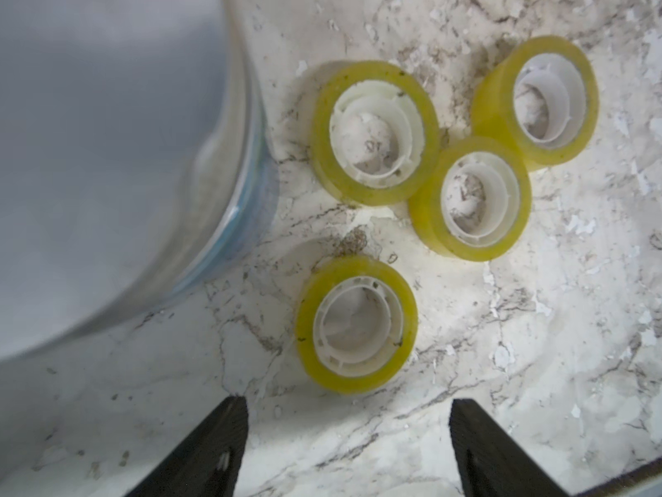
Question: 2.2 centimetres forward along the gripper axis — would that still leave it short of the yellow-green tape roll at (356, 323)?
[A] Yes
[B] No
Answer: [A]

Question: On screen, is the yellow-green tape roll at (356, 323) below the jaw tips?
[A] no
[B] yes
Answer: [A]

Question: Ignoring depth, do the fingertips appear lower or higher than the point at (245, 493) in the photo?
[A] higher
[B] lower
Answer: [A]

